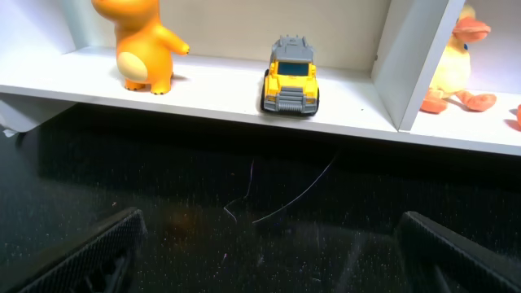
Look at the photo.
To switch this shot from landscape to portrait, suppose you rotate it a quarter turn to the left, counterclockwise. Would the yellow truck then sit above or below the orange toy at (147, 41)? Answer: above
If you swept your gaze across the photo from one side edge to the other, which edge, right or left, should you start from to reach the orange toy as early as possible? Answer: left
